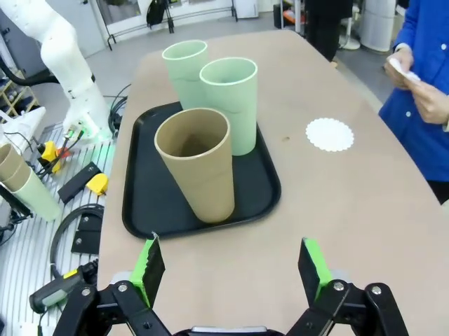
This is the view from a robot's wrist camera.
how wide would u say the brown cup is
Roughly is fine. Say it as you would aloud.
seven centimetres
How far would I have to move to get from the coaster @ (330, 134) to the brown cup @ (196, 164) in a straight line? Roughly is fine. Say it as you would aloud.
thirty-two centimetres
